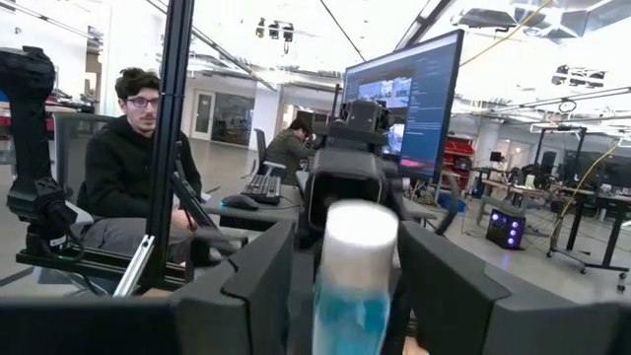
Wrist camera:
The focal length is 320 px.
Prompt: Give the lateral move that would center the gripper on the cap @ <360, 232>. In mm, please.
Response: 3 mm right

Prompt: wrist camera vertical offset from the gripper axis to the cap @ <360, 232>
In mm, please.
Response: 5 mm up

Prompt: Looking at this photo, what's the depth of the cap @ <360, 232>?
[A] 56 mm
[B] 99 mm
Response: B

